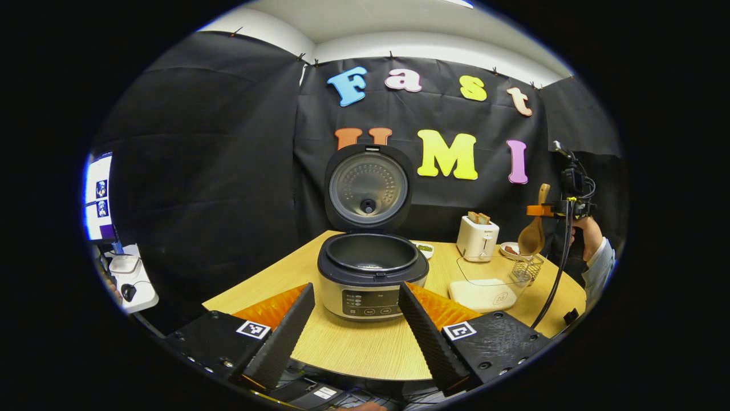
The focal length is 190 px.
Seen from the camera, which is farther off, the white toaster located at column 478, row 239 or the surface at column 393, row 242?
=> The white toaster located at column 478, row 239
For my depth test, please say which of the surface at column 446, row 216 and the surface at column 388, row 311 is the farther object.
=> The surface at column 446, row 216
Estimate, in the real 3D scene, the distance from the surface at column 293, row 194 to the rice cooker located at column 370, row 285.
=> Approx. 89.3 centimeters
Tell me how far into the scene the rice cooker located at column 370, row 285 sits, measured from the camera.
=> Approx. 25.6 centimeters
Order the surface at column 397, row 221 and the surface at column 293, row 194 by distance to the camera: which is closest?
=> The surface at column 397, row 221
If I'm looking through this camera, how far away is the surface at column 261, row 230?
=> Approx. 83.8 centimeters
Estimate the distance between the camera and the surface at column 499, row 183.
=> Approx. 81.3 centimeters
